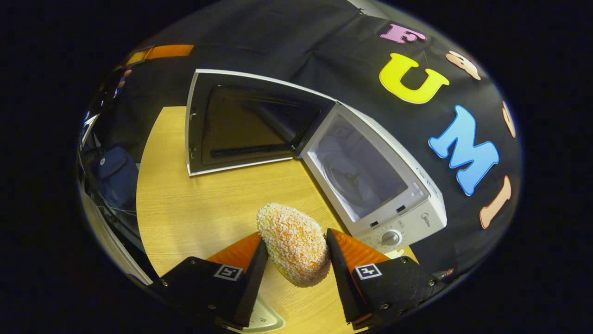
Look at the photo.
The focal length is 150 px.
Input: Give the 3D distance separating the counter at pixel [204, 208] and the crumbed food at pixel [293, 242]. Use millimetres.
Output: 222 millimetres
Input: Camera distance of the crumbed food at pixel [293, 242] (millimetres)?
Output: 107 millimetres
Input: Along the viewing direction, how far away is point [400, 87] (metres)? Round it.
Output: 0.47 metres
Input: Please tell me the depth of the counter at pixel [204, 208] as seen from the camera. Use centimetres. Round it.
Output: 24 centimetres
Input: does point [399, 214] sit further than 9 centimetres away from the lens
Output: yes
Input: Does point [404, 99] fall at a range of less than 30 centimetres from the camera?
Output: no
